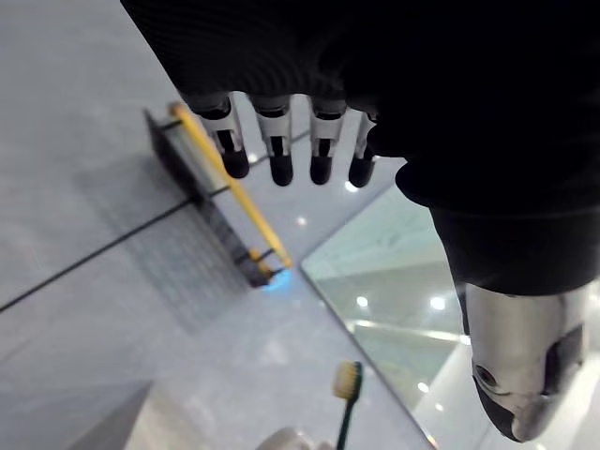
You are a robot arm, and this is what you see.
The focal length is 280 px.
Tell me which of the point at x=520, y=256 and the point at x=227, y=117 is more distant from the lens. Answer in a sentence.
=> The point at x=227, y=117 is further away.
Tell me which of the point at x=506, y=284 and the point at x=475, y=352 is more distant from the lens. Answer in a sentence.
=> The point at x=475, y=352 is further away.
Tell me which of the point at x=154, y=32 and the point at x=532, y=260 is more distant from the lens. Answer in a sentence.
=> The point at x=532, y=260 is further away.
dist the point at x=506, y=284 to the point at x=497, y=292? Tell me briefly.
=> Close to 7 mm.
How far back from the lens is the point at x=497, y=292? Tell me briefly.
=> About 119 mm from the camera.
